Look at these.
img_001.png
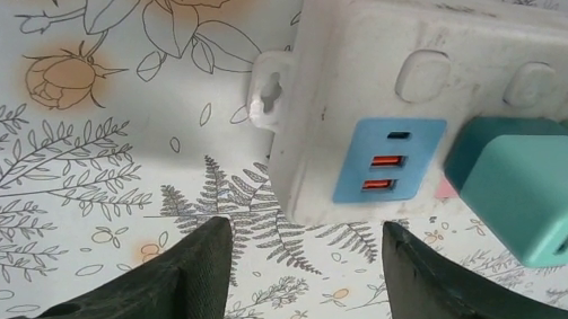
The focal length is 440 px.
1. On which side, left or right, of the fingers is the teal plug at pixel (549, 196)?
right
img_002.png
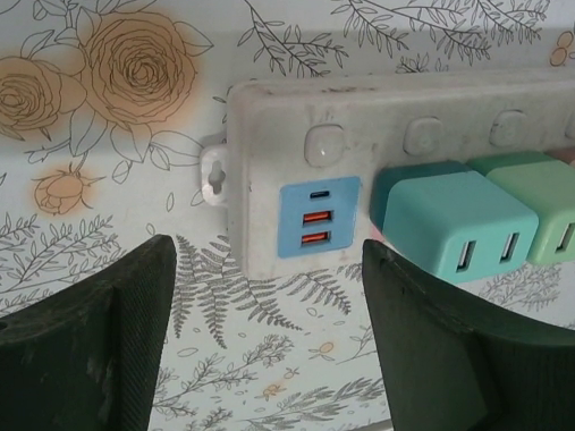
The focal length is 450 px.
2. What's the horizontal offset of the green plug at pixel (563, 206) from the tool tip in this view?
right by 0.105 m
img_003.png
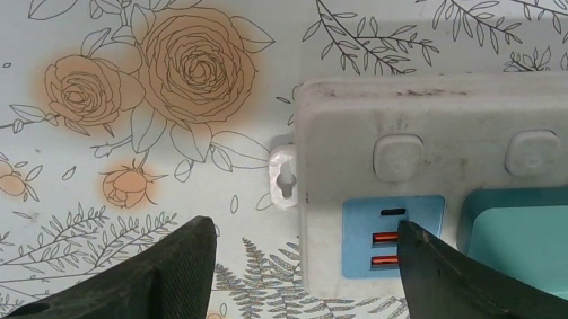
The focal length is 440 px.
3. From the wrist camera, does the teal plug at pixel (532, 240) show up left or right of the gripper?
right
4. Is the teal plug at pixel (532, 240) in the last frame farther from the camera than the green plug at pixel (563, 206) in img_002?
no
